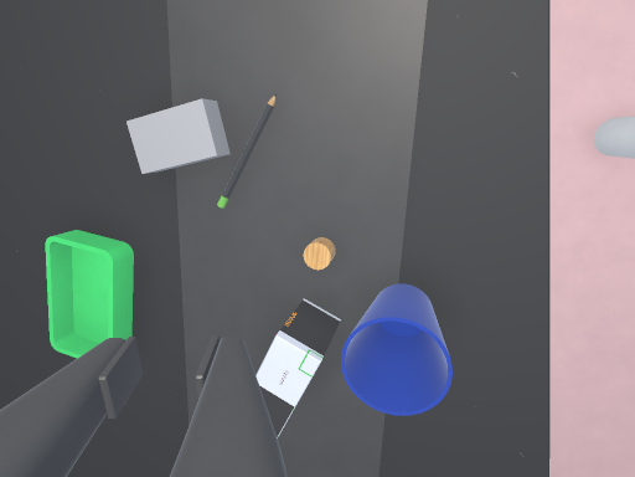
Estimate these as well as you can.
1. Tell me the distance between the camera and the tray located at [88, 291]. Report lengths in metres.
0.480 m
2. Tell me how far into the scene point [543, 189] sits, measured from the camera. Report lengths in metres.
0.327 m
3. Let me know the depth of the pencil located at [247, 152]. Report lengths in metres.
0.377 m
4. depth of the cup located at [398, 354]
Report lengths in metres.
0.361 m
